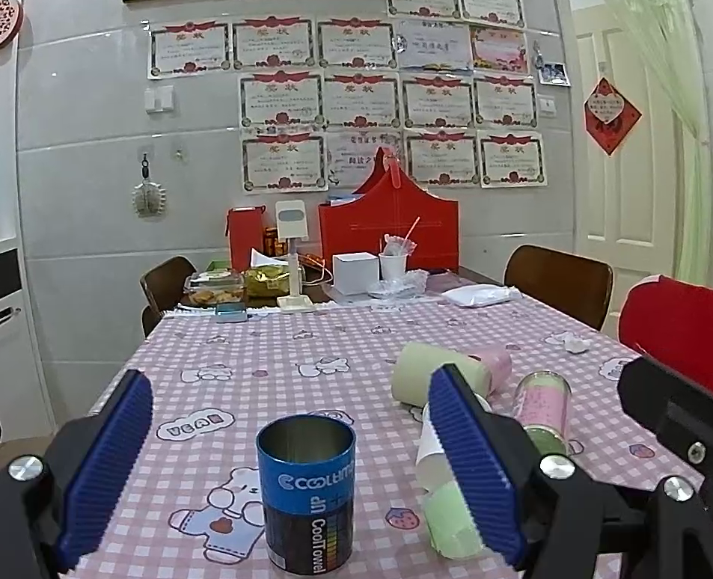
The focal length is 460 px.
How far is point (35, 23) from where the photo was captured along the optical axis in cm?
114.2

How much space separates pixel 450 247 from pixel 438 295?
1.193ft

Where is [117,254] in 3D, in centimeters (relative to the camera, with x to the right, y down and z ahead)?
(-79.3, -10.8, 138.8)

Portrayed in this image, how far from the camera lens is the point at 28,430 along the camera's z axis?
4.166 feet

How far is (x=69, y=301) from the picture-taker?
4.545 feet

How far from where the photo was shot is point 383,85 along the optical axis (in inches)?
56.23

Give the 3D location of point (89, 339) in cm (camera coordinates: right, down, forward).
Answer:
(-93.0, 19.2, 142.6)

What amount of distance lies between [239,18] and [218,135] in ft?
1.357

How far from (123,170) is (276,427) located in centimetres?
133.1

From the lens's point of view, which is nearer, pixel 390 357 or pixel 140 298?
pixel 390 357

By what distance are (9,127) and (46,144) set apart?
16.9 cm

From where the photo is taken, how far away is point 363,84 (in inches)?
55.78

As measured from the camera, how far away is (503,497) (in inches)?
3.06

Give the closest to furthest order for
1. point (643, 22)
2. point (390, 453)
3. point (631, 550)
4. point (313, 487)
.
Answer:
point (631, 550)
point (313, 487)
point (390, 453)
point (643, 22)

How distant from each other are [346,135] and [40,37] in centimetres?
116.8

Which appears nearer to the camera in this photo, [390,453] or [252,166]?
[390,453]

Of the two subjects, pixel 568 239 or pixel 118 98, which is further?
pixel 568 239

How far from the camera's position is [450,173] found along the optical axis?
153.2cm

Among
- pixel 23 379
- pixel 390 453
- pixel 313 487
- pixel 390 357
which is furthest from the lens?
pixel 23 379

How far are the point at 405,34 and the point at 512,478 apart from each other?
1607 millimetres

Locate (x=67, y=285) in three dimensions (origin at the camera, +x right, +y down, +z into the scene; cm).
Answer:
(-99.1, 0.0, 137.4)

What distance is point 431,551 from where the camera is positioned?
0.318 metres

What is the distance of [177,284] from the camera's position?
3.601 ft
